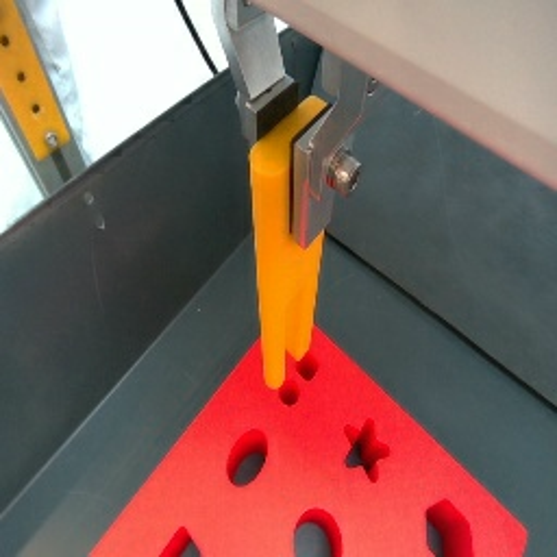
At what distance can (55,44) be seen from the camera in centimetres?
29.2

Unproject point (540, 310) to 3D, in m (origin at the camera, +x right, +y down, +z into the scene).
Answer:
(0.265, 0.023, 0.331)

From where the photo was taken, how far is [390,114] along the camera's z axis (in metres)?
0.388

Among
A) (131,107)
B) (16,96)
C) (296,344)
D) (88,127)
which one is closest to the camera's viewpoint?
(296,344)

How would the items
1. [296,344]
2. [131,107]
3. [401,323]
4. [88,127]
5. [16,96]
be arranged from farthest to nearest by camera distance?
1. [401,323]
2. [131,107]
3. [88,127]
4. [16,96]
5. [296,344]

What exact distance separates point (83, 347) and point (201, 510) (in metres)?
0.156

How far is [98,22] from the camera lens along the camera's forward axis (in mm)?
311

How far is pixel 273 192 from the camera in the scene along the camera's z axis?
12.9 cm

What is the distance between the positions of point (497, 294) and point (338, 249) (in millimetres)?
175

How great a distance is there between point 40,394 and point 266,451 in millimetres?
197

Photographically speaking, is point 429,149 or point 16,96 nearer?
point 16,96

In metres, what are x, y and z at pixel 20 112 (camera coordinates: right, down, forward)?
(-0.195, -0.097, 0.260)

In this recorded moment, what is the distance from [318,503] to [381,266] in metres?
0.226

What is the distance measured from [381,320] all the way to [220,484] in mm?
222

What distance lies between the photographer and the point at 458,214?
0.362m

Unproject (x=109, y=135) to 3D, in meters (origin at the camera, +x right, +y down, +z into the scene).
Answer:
(-0.168, -0.110, 0.348)

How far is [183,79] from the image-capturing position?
389 mm

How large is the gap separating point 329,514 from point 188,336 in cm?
19.9

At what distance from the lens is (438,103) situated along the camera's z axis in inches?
2.59

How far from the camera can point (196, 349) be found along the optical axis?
0.363 metres

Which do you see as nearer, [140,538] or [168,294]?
[140,538]

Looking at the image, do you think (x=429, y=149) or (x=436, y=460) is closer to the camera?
(x=436, y=460)

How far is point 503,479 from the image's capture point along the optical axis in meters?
0.307
